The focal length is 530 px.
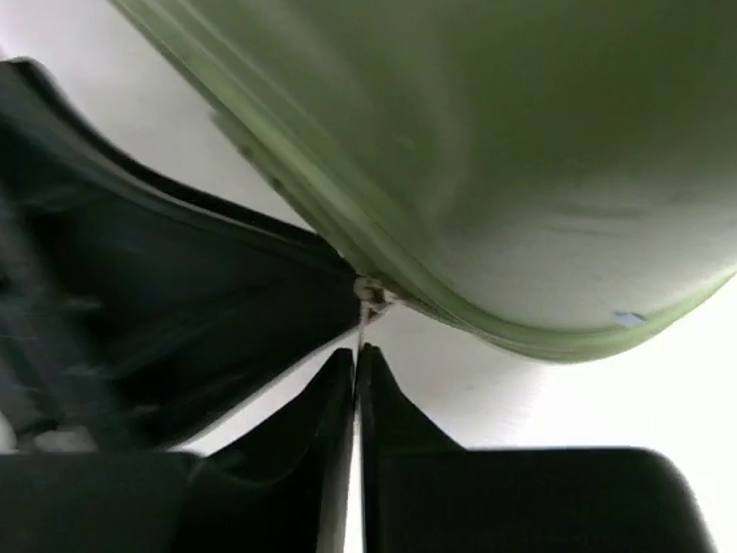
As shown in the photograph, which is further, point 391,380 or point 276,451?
point 391,380

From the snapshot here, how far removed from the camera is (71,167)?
10.9cm

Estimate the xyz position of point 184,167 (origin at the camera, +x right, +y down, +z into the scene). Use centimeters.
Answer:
(-10.5, -6.2, 30.2)

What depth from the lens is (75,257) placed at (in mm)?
116

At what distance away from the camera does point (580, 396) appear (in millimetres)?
234

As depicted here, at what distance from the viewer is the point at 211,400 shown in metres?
0.136

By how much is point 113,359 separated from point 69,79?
28.4 centimetres

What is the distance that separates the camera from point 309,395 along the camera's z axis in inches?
4.14

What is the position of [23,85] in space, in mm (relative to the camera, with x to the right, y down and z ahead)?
(-66, -36, 101)

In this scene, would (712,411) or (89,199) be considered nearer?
(89,199)

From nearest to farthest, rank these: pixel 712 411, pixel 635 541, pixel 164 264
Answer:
1. pixel 635 541
2. pixel 164 264
3. pixel 712 411

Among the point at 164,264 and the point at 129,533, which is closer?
the point at 129,533

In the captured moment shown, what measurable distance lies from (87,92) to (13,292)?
267mm

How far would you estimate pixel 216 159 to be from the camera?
298mm

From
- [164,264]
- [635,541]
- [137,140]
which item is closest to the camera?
[635,541]

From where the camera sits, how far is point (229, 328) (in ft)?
0.446

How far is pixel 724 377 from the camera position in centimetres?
22.2

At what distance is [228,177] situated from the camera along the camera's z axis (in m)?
0.295

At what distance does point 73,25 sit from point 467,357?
0.320 meters

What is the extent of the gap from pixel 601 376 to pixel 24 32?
404 mm

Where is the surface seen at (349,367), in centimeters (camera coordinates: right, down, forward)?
(-0.4, 2.2, 12.6)

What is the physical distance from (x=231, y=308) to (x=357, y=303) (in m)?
0.035

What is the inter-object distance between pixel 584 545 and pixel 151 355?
117mm
